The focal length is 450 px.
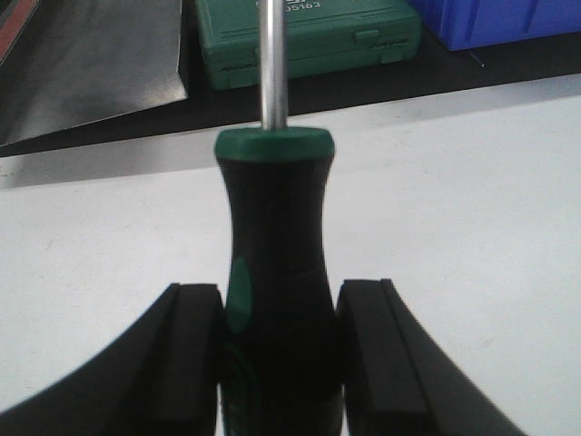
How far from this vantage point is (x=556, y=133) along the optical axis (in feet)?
2.09

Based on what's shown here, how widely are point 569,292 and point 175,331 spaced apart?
48.4 cm

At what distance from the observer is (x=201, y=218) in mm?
566

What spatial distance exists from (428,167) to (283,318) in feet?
1.81

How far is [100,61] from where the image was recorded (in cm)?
75.8

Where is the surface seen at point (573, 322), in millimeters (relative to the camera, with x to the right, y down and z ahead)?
(279, 118, 430)

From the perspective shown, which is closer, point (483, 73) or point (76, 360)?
point (76, 360)

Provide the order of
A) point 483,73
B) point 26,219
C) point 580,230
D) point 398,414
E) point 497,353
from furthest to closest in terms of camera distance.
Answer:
point 483,73 > point 26,219 > point 580,230 > point 497,353 > point 398,414

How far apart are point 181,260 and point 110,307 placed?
0.292ft

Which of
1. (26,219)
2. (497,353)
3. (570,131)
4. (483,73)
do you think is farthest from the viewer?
(483,73)

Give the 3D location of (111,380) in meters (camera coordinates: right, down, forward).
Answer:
(-0.027, 0.029, 0.072)

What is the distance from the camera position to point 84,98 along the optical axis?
0.67 m

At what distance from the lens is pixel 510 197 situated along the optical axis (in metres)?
0.56

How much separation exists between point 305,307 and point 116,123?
0.67 m

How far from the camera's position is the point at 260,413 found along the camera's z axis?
97mm

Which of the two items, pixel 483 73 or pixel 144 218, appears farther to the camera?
pixel 483 73

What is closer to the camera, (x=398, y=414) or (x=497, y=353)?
(x=398, y=414)

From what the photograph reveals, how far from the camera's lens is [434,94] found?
73.0cm

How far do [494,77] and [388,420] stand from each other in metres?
0.78

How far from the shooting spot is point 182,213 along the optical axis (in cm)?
57.4

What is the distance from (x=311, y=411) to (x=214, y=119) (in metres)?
0.64

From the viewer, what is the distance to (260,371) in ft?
0.32

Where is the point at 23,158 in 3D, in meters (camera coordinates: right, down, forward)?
(-0.387, -0.060, 0.680)
